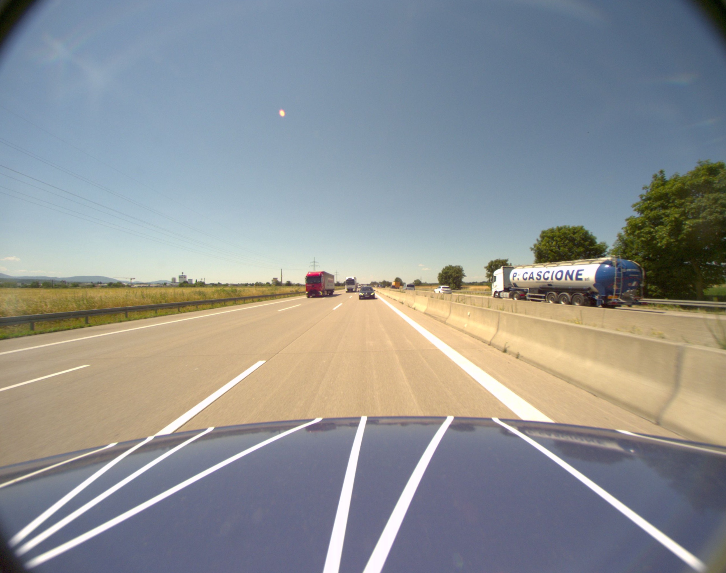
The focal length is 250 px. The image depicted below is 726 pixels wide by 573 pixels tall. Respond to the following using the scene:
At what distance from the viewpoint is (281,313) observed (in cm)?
1649

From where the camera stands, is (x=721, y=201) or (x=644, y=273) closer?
(x=644, y=273)

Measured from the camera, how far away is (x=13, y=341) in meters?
9.26

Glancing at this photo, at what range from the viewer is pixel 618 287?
1614 centimetres

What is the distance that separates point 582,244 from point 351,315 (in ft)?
107

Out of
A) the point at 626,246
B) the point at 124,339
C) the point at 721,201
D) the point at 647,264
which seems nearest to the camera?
the point at 124,339

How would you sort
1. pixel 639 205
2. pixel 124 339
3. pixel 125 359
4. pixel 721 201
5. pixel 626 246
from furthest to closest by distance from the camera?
pixel 626 246, pixel 639 205, pixel 721 201, pixel 124 339, pixel 125 359

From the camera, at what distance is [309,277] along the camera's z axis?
3776 centimetres

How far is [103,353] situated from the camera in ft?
23.2

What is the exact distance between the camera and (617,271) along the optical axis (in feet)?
52.6

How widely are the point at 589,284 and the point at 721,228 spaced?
9.16m

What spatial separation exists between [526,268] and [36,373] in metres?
33.2

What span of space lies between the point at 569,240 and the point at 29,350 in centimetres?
4342

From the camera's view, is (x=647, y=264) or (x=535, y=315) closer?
(x=535, y=315)

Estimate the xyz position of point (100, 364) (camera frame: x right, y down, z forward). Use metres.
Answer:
(-6.08, 1.74, 5.88)

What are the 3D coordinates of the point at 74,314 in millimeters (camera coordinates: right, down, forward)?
(-13275, 1167, 11658)

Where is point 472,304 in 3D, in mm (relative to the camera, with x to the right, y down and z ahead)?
(5507, 754, 12955)

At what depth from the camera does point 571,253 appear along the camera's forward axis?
31180 millimetres

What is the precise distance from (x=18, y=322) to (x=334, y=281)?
1734 inches

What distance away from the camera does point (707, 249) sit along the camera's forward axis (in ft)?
64.6

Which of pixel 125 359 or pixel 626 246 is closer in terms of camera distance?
pixel 125 359

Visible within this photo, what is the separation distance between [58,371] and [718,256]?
114ft

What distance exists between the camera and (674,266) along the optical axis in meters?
14.4
